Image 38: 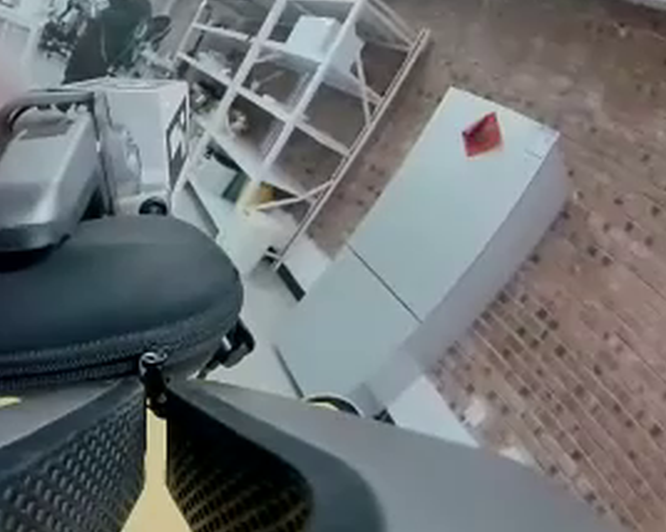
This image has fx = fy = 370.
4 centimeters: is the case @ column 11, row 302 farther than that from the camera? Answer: yes
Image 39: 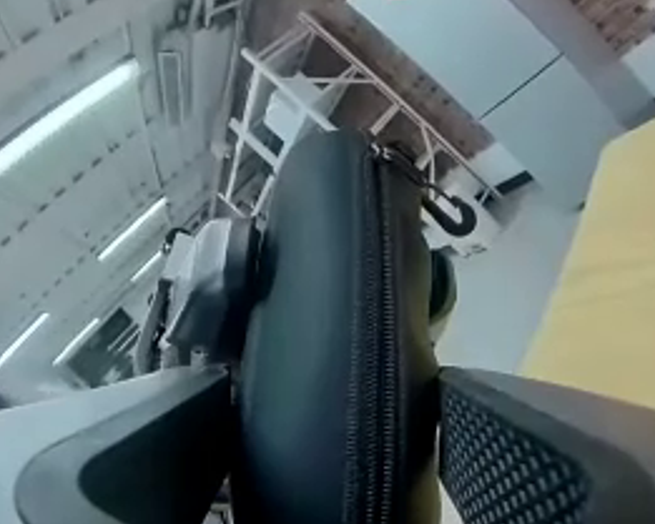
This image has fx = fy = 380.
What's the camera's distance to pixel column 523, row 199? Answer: 224.3 centimeters
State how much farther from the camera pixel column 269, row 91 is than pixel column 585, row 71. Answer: 134.2 centimeters
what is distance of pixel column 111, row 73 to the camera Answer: 194.1 centimeters
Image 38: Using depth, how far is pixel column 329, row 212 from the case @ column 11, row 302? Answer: 268.8 centimeters
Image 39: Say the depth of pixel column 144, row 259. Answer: 518.5 centimeters
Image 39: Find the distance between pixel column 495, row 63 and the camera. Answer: 129.1 centimeters
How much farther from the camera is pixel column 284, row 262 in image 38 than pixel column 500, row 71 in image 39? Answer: 153.9 centimeters
